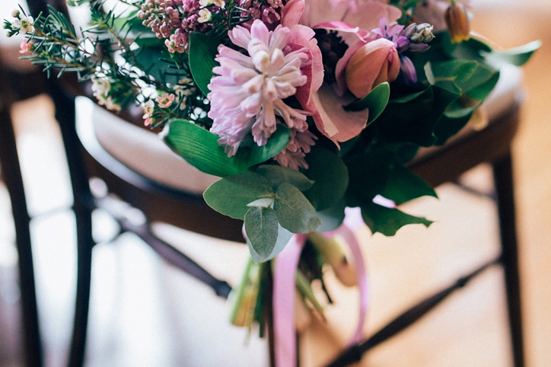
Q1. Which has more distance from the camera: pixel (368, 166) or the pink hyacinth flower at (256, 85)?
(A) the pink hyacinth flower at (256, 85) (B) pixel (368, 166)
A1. B

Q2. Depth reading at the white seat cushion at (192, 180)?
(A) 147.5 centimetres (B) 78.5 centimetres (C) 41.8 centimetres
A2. B

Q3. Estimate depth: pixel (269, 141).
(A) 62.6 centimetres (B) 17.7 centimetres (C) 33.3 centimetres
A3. A

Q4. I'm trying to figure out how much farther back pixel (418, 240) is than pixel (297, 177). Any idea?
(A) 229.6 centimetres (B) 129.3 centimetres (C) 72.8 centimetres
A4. C

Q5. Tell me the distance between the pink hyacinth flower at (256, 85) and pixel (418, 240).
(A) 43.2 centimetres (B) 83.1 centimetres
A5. B

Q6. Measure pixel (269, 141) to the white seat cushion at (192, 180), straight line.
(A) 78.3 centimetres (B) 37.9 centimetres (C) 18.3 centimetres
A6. C

